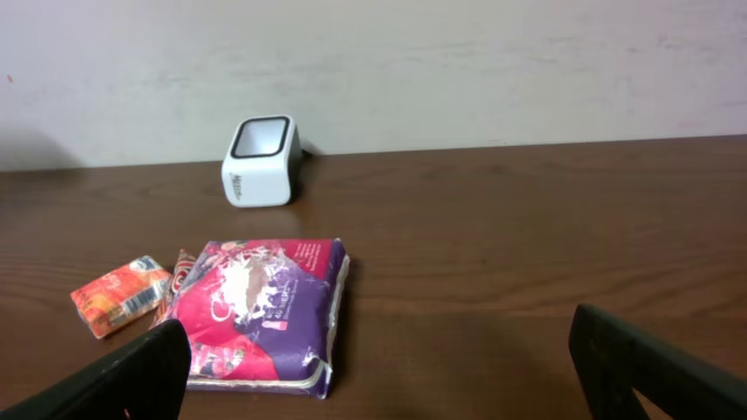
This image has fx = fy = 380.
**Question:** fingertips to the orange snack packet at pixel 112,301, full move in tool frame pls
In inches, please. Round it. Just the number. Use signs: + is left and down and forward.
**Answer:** (9, 5, 7)

